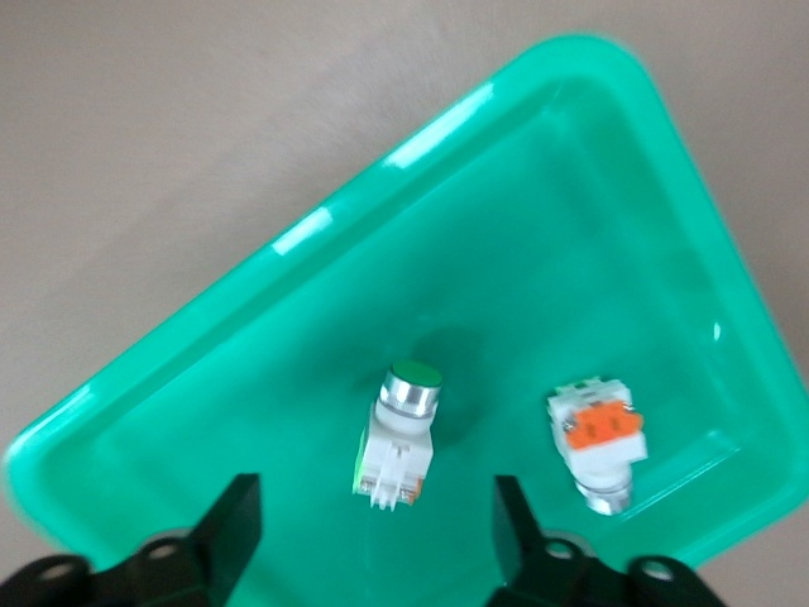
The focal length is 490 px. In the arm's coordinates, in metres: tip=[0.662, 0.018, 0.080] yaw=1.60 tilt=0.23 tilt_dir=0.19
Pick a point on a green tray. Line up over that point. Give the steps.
Green tray: pixel (537, 245)
Going straight down, the gripper lands at: (380, 403)
Gap right in the picture ≈ 0.077 m
Gap up in the picture ≈ 0.065 m
Picture right, in the arm's axes = (cos(yaw), sin(yaw)) = (cos(1.60), sin(1.60)) = (-0.029, 1.000)
Picture up, in the arm's axes = (-sin(yaw), cos(yaw)) = (-1.000, -0.029)
Move = gap right * picture right + gap up * picture up = 0.077 * (-0.029, 1.000) + 0.065 * (-1.000, -0.029) = (-0.067, 0.075) m
Target = tip + move = (0.662, 0.018) + (-0.067, 0.075) = (0.595, 0.093) m
Length of the move = sqrt((-0.067)^2 + 0.075^2) = 0.101 m
Already lined up (within 0.02 m)? 0.101 >= 0.02, so no
